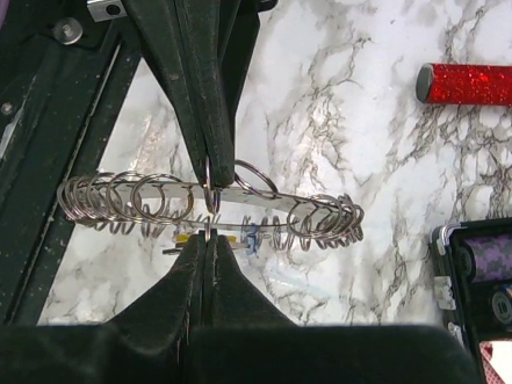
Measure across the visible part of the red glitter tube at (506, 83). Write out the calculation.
Actual size ≈ 3.8 cm
Edges: (505, 105), (507, 66)
Size in the image = √((507 - 505)² + (105 - 66)²) = 39 px
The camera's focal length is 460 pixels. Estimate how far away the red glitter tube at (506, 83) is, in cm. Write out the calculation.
Depth = focal length × actual size / size in the image = 460 × 3.8 / 39 = 44.8 cm
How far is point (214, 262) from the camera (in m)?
0.119
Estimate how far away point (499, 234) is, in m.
0.402
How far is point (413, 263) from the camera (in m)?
0.431
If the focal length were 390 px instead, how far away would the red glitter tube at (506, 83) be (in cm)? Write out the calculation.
Depth = focal length × actual size / size in the image = 390 × 3.8 / 39 = 38.0 cm
